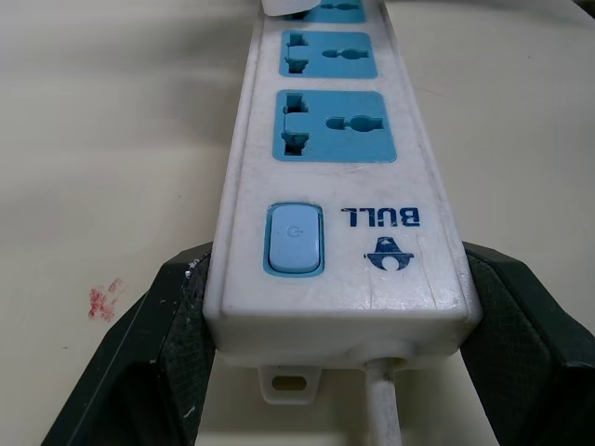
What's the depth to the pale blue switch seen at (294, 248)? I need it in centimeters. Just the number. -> 8
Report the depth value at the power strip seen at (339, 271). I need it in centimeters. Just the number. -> 8
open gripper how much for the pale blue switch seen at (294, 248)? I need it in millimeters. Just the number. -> 11
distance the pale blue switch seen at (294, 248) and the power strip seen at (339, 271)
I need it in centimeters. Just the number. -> 1
